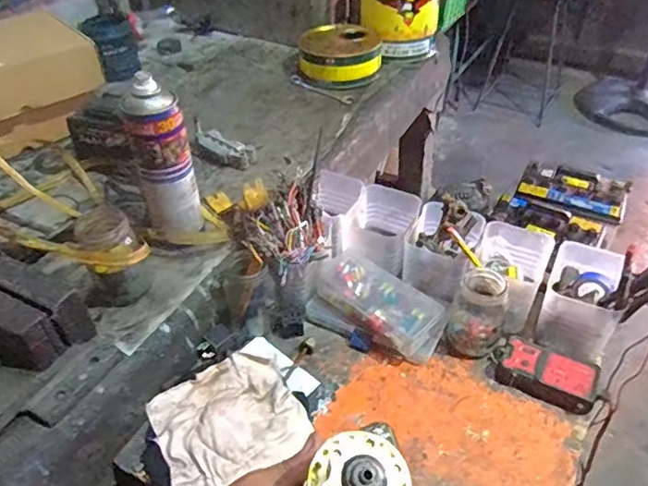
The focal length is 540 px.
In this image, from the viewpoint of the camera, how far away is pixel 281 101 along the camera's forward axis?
40.59 inches

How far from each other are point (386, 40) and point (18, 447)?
94.4 centimetres

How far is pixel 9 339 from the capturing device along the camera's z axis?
51.3 cm

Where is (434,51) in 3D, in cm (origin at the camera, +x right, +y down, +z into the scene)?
(23.4, -40.7, 115.9)

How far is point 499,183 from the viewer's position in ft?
5.608

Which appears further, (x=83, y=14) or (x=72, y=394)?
(x=83, y=14)

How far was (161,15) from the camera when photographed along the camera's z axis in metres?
1.221

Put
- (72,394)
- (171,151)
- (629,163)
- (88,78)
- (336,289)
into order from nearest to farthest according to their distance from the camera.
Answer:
(72,394) < (171,151) < (336,289) < (88,78) < (629,163)

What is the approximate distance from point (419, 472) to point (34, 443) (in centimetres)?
37.8

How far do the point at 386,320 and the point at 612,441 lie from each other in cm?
72.6

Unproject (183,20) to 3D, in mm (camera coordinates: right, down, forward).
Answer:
(-319, -505, 1249)

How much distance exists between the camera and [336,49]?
1.103m

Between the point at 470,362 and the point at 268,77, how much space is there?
71.8 cm

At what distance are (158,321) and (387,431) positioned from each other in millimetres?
287

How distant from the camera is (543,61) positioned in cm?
210.3

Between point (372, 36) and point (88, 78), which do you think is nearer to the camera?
point (88, 78)

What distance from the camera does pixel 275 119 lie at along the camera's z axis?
38.66 inches

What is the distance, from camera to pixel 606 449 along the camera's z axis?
1.071m

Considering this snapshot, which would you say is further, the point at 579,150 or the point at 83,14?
the point at 579,150

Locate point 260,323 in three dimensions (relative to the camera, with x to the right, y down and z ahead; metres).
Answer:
(-0.081, 0.104, 0.695)

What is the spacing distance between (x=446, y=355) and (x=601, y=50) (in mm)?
2146

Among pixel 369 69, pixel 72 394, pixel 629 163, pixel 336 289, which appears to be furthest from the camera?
pixel 629 163

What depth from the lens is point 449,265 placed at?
680 millimetres
